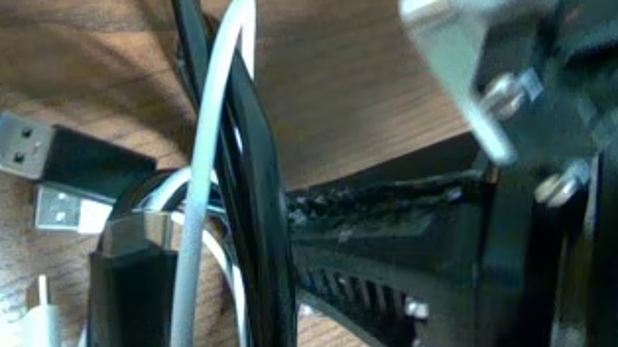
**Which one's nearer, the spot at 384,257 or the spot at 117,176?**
The spot at 384,257

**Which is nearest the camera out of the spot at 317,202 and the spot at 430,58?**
The spot at 430,58

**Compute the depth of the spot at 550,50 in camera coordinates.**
9.1cm

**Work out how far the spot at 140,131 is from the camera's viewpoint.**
19.4cm

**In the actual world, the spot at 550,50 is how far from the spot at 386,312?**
8.9cm

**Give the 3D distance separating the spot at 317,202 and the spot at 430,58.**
8.0cm

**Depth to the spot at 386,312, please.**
16.2cm

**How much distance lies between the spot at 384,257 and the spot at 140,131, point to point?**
8.9cm

